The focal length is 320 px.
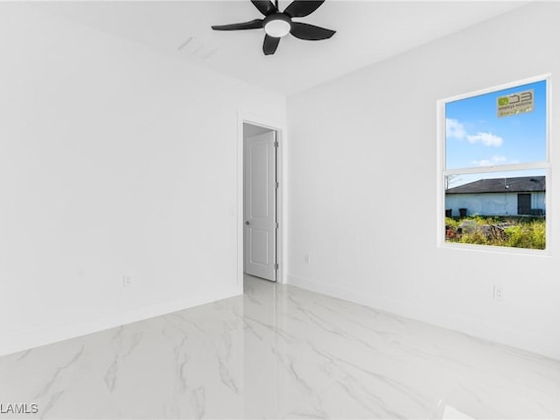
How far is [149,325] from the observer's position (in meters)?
3.17

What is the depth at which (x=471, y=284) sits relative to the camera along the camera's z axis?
2.91 m

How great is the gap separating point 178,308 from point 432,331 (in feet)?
8.54

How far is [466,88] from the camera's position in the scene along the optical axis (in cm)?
293

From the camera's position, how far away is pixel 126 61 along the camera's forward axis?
10.6 feet

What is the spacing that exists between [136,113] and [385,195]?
2.74 m

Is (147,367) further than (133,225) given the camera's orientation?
No

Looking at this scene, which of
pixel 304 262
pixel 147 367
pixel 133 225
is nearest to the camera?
pixel 147 367

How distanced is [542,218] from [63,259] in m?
4.04

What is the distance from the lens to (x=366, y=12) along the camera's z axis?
270 centimetres

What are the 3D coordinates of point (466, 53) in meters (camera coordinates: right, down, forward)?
(1.69, -1.42, 2.93)

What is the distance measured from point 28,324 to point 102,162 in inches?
58.4

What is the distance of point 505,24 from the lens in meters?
2.67

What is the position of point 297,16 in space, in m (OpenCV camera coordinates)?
(0.13, -1.45, 2.42)

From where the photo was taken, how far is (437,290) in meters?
3.15

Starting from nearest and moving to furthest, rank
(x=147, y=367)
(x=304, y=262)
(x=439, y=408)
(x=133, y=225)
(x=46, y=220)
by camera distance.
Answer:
(x=439, y=408)
(x=147, y=367)
(x=46, y=220)
(x=133, y=225)
(x=304, y=262)

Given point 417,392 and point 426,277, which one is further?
point 426,277

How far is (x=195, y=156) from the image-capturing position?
375 centimetres

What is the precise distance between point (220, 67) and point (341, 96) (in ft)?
4.87

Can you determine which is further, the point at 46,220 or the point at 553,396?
the point at 46,220

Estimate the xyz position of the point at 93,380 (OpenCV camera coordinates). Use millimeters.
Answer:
(-1235, 1131, 2174)

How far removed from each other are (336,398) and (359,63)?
10.9 ft

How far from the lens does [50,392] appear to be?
2044 mm
